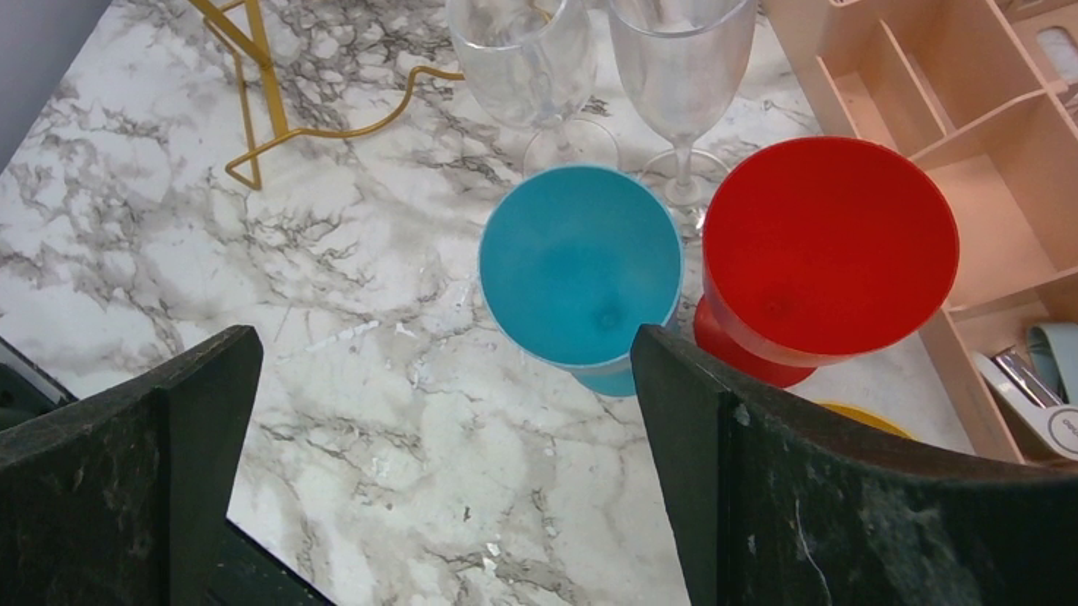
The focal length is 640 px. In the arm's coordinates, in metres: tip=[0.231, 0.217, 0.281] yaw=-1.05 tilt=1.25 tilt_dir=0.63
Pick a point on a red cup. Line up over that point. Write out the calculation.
Red cup: at (830, 229)
Where the gripper would land: (596, 437)
Gap right in the image ≈ 0.114 m
Gap up in the image ≈ 0.062 m
Image right, in the arm's axes = (cos(yaw), sin(yaw)) = (cos(-1.05), sin(-1.05)) = (0.498, -0.867)
Image up, in the arm's axes = (-sin(yaw), cos(yaw)) = (0.867, 0.498)
Move = gap right × image right + gap up × image up = 0.114 × (0.498, -0.867) + 0.062 × (0.867, 0.498) = (0.111, -0.068) m
Goal = tip + move = (0.231, 0.217) + (0.111, -0.068) = (0.342, 0.149) m
Distance to move = √(0.111² + (-0.068)²) = 0.130 m
Already lined up (within 0.02 m)? 0.130 ≥ 0.02, so no
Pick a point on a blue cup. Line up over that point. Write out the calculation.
Blue cup: at (581, 246)
Where the gripper would land: (596, 437)
Gap right in the image ≈ 0.013 m (measured parallel to the ground, though from here the point appears left of the landing spot)
Gap up in the image ≈ 0.083 m
Image right, in the arm's axes = (cos(yaw), sin(yaw)) = (cos(-1.05), sin(-1.05)) = (0.498, -0.867)
Image up, in the arm's axes = (-sin(yaw), cos(yaw)) = (0.867, 0.498)
Move = gap right × image right + gap up × image up = 0.013 × (0.498, -0.867) + 0.083 × (0.867, 0.498) = (0.078, 0.030) m
Goal = tip + move = (0.231, 0.217) + (0.078, 0.030) = (0.309, 0.247) m
Distance to move = √(0.078² + 0.030²) = 0.084 m
Already lined up (within 0.02 m)? 0.084 ≥ 0.02, so no
